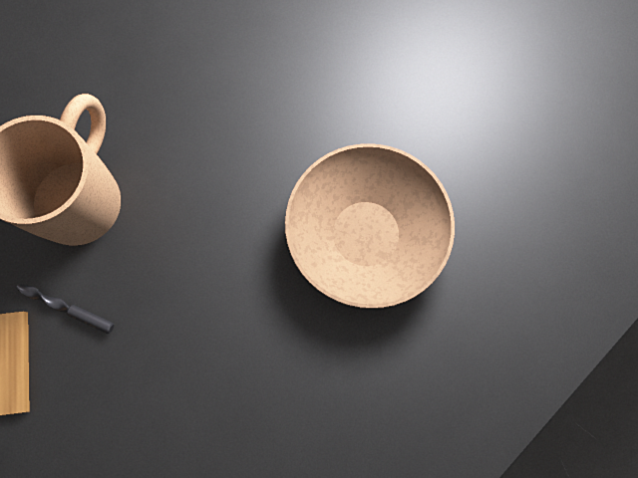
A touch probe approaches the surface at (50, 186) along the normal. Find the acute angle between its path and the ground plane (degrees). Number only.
90
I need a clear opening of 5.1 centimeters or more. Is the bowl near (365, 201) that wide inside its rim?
yes
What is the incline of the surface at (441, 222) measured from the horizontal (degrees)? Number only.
51
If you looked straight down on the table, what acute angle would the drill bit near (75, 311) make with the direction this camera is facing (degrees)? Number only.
70
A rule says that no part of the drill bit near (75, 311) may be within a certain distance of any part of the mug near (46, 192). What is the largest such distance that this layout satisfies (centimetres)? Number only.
3.4
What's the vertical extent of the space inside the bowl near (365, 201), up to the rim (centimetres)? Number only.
3.1
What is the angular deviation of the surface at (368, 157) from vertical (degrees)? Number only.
39
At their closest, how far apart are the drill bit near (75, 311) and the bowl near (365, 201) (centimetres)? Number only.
13.5
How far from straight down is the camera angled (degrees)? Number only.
13
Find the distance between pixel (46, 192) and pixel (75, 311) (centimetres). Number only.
9.2
